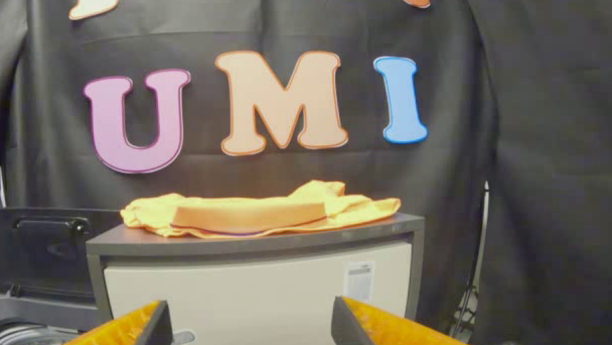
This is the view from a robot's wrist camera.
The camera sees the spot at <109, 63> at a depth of 779 mm.
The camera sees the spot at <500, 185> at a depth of 1117 mm.
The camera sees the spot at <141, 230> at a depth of 361 mm.
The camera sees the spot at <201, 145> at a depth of 844 mm.
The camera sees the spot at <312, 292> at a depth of 336 mm.
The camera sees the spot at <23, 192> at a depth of 686 mm.
